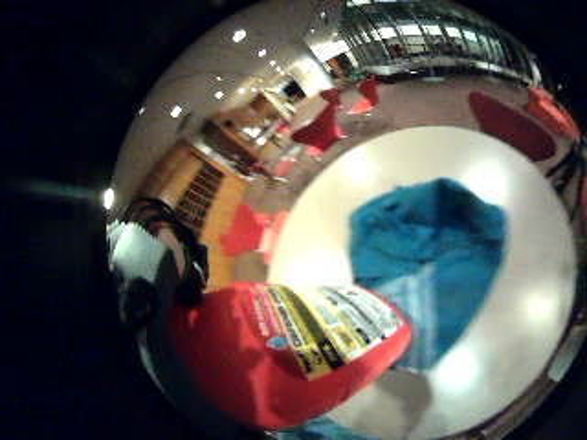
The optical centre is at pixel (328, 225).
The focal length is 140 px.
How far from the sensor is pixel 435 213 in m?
0.209

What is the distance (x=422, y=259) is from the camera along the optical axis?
0.217 m

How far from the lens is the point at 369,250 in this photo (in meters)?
0.288

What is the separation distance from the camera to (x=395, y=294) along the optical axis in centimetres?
21.9

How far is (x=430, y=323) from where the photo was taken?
0.543ft

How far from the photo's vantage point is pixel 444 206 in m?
0.193

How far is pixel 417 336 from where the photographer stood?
16.6 centimetres

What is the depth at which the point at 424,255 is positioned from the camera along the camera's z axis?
216 mm
